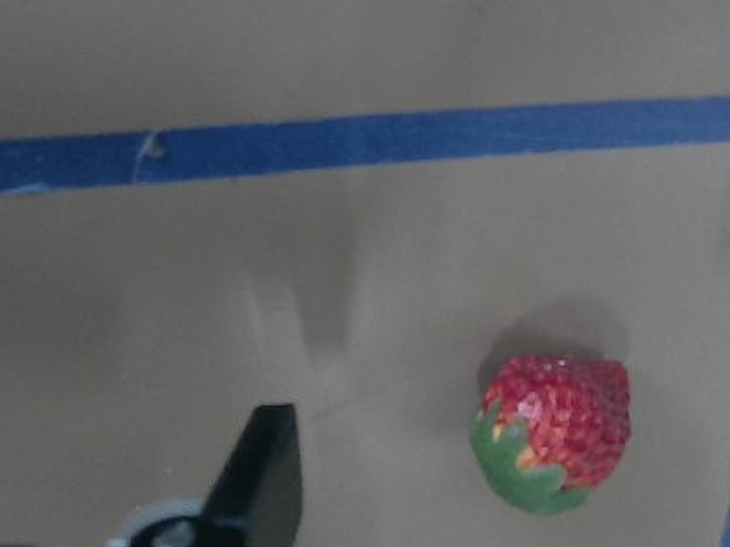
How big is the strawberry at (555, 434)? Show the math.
Physical span ≈ 3.2 cm
Endpoints: (472, 434), (629, 434)
Apparent span = 629 − 472 = 157 px
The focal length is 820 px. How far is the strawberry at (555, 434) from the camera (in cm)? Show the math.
Distance = focal length × physical span ÷ apparent span = 820 × 3.2 ÷ 157 = 16.7 cm
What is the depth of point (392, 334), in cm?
17.0
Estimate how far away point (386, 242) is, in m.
0.160
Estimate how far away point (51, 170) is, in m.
0.139
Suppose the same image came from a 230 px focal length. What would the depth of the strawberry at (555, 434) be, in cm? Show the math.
Distance = focal length × physical span ÷ apparent span = 230 × 3.2 ÷ 157 = 4.7 cm
